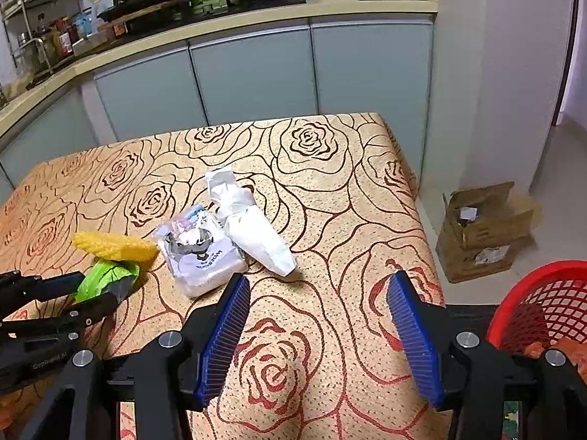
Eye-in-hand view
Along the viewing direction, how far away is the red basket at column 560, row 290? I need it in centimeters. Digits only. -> 20.9
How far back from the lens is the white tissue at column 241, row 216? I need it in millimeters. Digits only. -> 213
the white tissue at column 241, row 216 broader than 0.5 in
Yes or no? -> yes
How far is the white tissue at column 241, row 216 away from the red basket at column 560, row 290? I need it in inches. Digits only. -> 10.9
